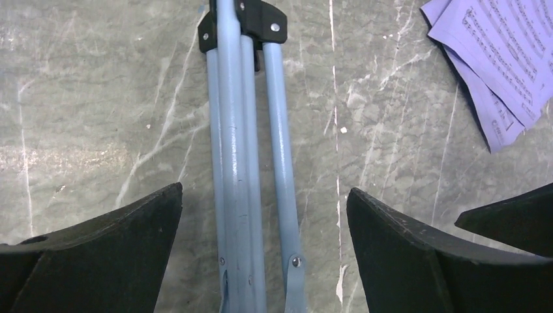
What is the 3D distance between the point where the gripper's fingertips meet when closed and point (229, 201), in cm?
2.2

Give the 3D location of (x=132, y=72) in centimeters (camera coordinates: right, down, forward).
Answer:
(-9.6, -5.7, 18.7)

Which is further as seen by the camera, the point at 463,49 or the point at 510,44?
the point at 510,44

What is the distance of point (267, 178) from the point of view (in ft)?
0.728

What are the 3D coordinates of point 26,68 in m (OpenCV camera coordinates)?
(-0.146, -0.052, 0.163)

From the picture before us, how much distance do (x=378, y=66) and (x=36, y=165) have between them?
0.961ft

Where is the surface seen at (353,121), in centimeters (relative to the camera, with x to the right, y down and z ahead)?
(7.3, -3.5, 26.6)

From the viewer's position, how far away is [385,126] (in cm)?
28.3

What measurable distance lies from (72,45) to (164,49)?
0.055 m

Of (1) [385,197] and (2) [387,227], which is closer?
(2) [387,227]

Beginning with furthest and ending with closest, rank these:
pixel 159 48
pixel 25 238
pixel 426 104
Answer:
pixel 426 104, pixel 159 48, pixel 25 238

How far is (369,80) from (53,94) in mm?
257

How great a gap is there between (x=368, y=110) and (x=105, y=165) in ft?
0.746

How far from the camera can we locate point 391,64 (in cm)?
29.7

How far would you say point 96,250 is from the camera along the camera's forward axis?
0.256 ft

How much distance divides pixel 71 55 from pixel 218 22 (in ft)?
0.318

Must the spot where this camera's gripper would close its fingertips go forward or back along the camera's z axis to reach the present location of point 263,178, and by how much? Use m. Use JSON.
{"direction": "forward", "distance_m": 0.071}

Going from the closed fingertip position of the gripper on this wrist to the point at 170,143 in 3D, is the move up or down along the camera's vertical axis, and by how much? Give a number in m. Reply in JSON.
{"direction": "up", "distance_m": 0.028}

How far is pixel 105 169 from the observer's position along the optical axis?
0.175 meters

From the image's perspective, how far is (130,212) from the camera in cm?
10.1

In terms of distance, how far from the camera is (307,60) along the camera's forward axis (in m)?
0.251

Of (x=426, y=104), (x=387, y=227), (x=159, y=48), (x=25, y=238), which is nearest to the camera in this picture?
(x=387, y=227)

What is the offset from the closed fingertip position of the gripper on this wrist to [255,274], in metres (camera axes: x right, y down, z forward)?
(-0.005, 0.050, 0.014)

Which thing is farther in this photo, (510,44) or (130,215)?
(510,44)

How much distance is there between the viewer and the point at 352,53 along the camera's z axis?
0.901 ft

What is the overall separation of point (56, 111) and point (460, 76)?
0.413m

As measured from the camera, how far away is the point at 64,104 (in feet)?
0.555
